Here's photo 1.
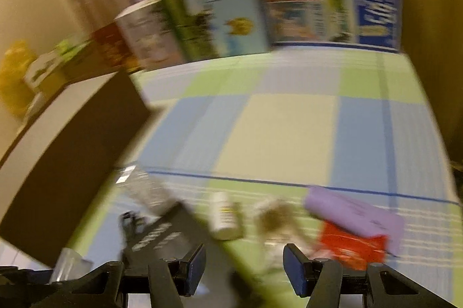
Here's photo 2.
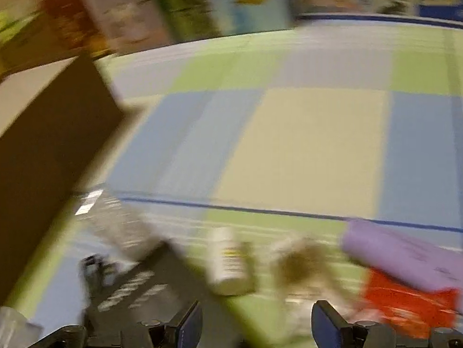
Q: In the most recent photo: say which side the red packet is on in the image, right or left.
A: right
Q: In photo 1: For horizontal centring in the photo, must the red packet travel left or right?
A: left
